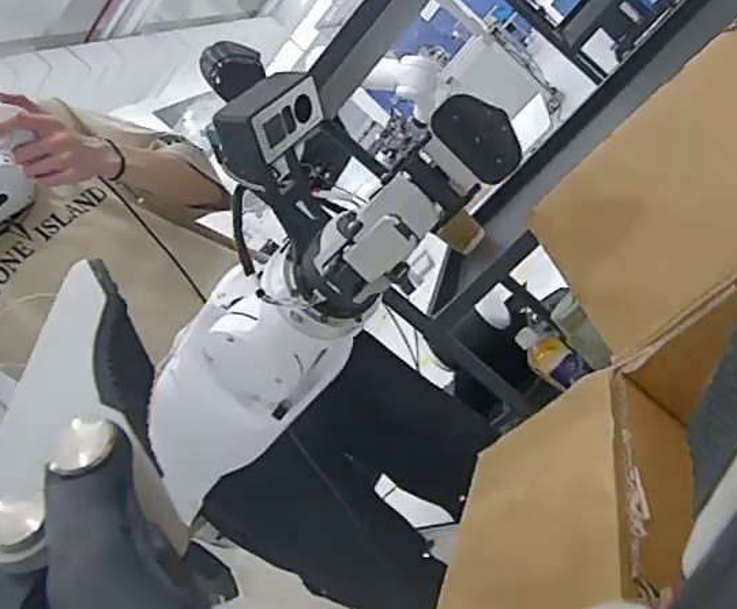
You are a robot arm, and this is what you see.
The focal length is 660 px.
[request] whats closer to the camera the spot at column 548, row 547 or the spot at column 308, row 260
[reply] spot at column 548, row 547
[request] What is the distance between the camera and the spot at column 645, row 446? (Unit: inches) Leave out the unit.
[reply] 13.9
[request] For this image, determine the depth of the spot at column 2, row 529. (Unit: inches) Leave out the unit.
[reply] 3.4
[request] The spot at column 25, row 225 is how far from the camera? (Unit: inches) Leave out the unit.
[reply] 35.6
[request] Give the depth of the spot at column 458, row 151 relative to the camera. (Unit: inches) Leave out the unit.
[reply] 15.2
[request] The spot at column 102, row 327 is how far from the camera? (Unit: inches) Leave out the unit.
[reply] 4.2
